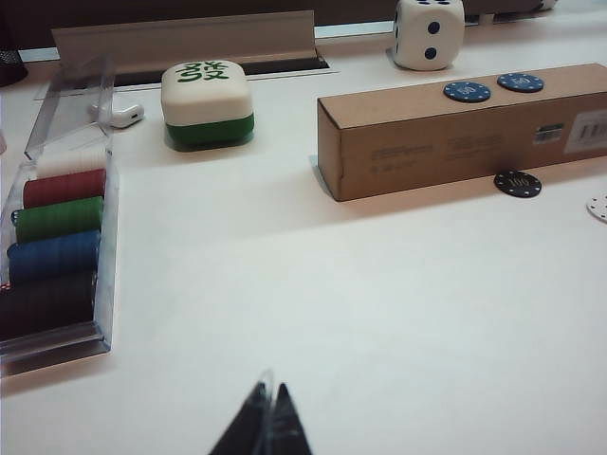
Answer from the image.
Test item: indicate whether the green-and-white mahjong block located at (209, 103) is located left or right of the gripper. It's left for the green-and-white mahjong block located at (209, 103).
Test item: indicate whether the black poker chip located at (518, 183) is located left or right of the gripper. It's right for the black poker chip located at (518, 183).
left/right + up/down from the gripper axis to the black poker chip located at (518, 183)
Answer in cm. The sideways and vertical offset from the gripper's axis to the black poker chip located at (518, 183) is 18.7 cm to the right and 6.9 cm down.
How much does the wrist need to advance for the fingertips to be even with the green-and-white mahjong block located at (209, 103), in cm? The green-and-white mahjong block located at (209, 103) is 34.9 cm ahead.
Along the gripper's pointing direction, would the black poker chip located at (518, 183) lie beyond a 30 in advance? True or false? False.
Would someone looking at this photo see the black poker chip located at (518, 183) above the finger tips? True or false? True.
